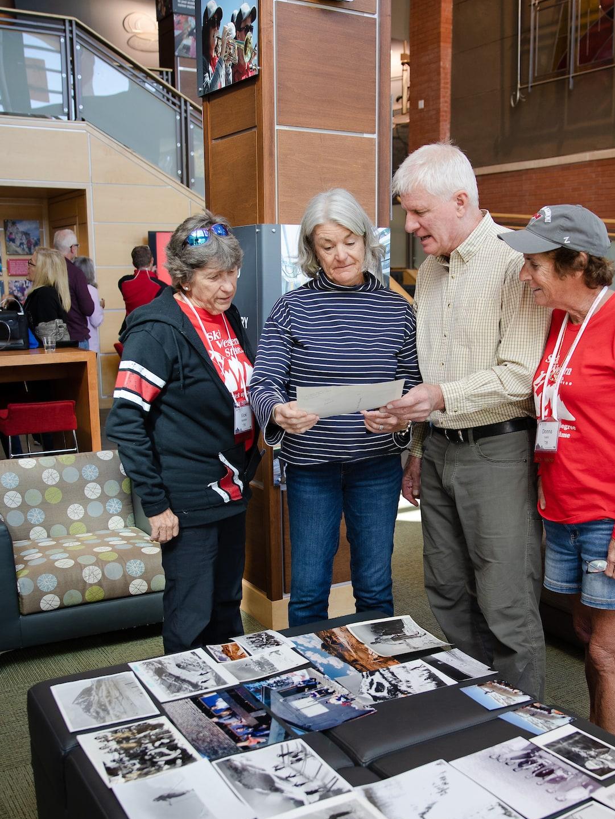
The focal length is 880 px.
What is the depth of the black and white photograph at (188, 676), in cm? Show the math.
Endpoints: (129, 665), (236, 680)
Real size ≈ 26.7 cm
Size in pixels = √((236 − 129)² + (680 − 665)²) = 108 px
Distance from the camera = focal length × real size ÷ size in pixels = 880 × 26.7 ÷ 108 = 217.6 cm
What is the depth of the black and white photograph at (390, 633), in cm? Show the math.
Endpoints: (345, 627), (448, 644)
Real size ≈ 28.6 cm
Size in pixels = √((448 − 345)² + (644 − 627)²) = 104 px
Distance from the camera = focal length × real size ÷ size in pixels = 880 × 28.6 ÷ 104 = 242.0 cm
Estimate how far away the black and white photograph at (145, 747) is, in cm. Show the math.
Endpoints: (90, 761), (185, 738)
Real size ≈ 20.2 cm
Size in pixels = √((185 − 90)² + (761 − 738)²) = 98 px
Distance from the camera = focal length × real size ÷ size in pixels = 880 × 20.2 ÷ 98 = 181.4 cm
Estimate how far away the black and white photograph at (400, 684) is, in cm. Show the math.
Endpoints: (360, 695), (446, 675)
Real size ≈ 21.6 cm
Size in pixels = √((446 − 360)² + (695 − 675)²) = 88 px
Distance from the camera = focal length × real size ÷ size in pixels = 880 × 21.6 ÷ 88 = 216.0 cm
